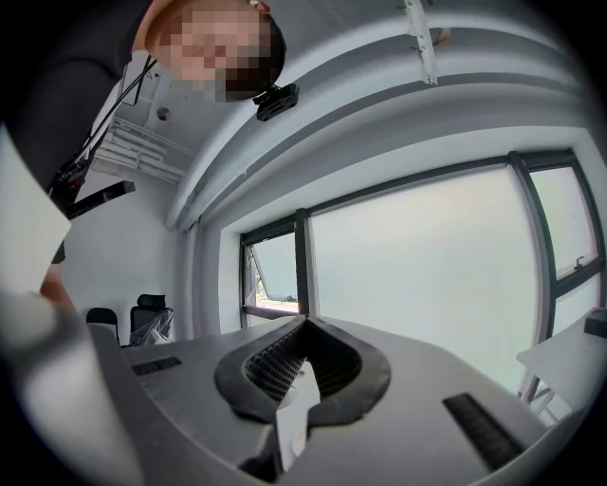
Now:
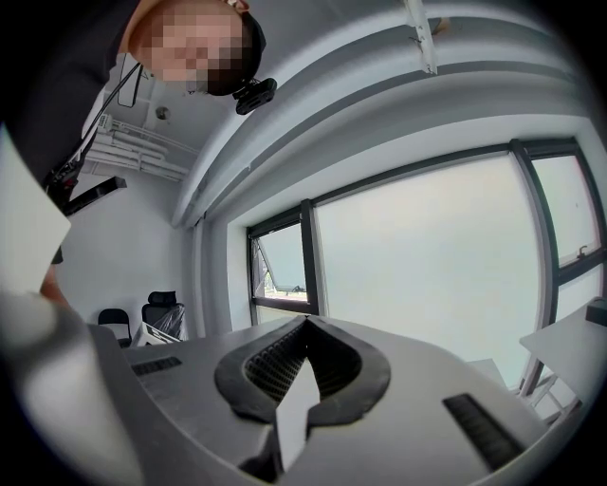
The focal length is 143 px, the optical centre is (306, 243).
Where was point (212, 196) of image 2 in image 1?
[208, 201]
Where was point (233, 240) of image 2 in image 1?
[226, 246]
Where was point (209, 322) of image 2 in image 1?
[198, 328]
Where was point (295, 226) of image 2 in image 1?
[289, 235]
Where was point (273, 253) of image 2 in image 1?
[266, 262]
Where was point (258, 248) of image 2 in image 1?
[251, 255]
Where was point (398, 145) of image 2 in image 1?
[396, 156]
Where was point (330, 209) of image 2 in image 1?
[325, 219]
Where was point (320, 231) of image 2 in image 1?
[314, 240]
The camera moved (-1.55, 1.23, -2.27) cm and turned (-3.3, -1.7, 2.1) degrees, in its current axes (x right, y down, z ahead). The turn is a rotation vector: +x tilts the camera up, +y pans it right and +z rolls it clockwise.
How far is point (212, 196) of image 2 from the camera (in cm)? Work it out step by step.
Same point in image 1: (208, 201)
Lens distortion: too large to triangulate
Depth ≈ 117.8 cm
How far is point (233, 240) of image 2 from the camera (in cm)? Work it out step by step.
Same point in image 1: (226, 246)
Lens distortion: small
With the camera's turn undone = (226, 246) rotated by (3.3, 1.7, -2.1) degrees = (232, 241)
Parallax in x = 232 - 233 = -1 px, too small to triangulate
Depth ≈ 149.0 cm
